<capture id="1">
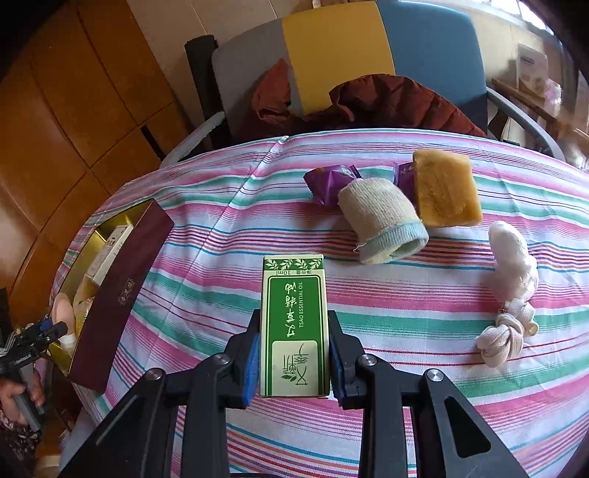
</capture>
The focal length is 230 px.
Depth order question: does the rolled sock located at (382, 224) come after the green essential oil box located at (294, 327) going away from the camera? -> yes
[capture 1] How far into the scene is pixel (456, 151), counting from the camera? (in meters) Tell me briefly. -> 0.244 m from the camera.
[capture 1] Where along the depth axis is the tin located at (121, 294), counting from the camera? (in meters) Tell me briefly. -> The depth is 0.205 m.
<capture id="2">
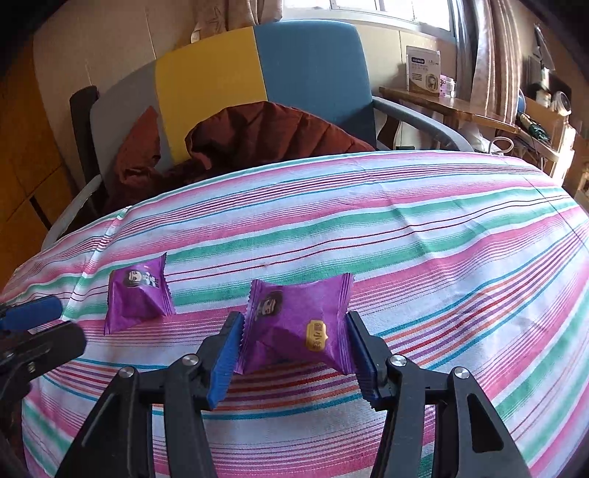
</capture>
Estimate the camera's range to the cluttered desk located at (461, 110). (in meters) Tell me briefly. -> Its depth is about 0.516 m.
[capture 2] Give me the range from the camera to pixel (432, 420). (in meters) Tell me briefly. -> That's 0.068 m.
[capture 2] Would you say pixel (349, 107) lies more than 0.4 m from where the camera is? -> yes
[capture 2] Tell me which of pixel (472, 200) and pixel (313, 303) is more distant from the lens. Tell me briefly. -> Pixel (472, 200), it's more distant.
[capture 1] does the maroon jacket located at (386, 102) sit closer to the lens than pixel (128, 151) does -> yes
